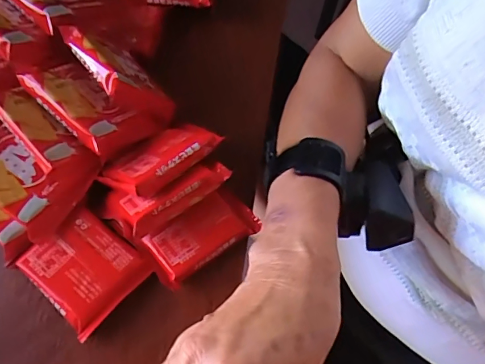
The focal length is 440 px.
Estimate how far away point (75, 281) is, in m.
0.337
